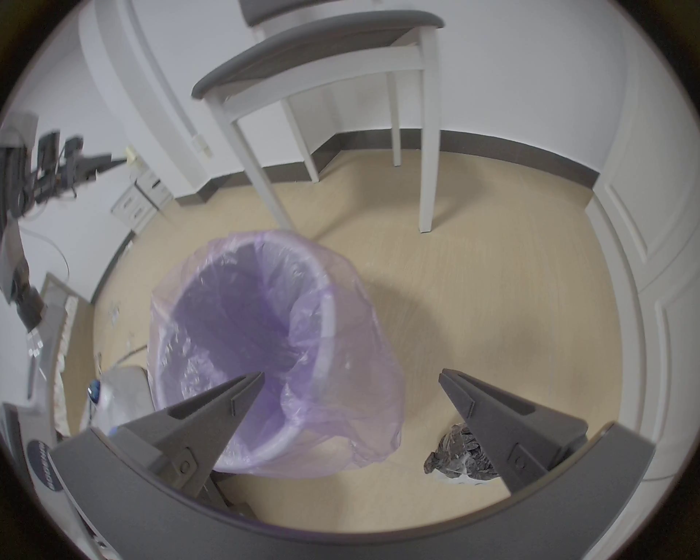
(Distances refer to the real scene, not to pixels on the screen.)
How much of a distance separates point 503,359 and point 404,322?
202 mm

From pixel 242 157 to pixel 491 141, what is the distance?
0.84m

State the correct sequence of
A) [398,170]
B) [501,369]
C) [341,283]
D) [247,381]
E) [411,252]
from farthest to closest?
[398,170]
[411,252]
[501,369]
[341,283]
[247,381]

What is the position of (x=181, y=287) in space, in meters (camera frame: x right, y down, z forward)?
(-0.214, 0.009, 0.192)

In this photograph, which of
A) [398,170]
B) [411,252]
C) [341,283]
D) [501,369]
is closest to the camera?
[341,283]

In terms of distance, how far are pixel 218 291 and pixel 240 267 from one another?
0.05 metres

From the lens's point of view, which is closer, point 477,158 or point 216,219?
point 477,158

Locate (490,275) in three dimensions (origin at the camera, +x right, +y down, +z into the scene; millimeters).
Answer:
(305, -10, 351)

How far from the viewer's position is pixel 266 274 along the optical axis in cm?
20.4

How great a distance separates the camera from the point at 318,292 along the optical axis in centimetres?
14.0

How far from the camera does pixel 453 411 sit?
24.9 cm

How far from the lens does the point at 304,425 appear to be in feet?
0.31

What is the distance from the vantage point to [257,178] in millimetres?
319

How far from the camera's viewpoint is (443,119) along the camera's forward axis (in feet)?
1.79

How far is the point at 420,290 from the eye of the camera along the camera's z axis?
0.38 meters

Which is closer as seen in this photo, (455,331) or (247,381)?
(247,381)

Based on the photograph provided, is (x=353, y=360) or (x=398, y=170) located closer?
(x=353, y=360)

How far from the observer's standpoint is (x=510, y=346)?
0.890 feet

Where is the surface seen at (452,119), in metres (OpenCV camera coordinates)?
(0.394, -0.609, 0.526)

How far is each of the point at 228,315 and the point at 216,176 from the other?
3.791 ft

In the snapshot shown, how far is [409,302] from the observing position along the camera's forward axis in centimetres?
36.9

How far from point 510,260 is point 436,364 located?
29.8 cm

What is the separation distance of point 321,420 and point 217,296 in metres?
0.21
